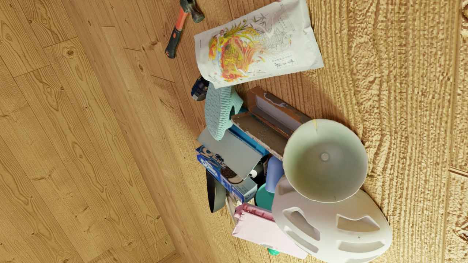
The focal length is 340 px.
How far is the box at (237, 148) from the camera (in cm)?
98.2
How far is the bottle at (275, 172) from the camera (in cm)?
89.9
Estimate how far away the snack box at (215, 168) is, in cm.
100.5
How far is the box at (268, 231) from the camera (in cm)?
94.1
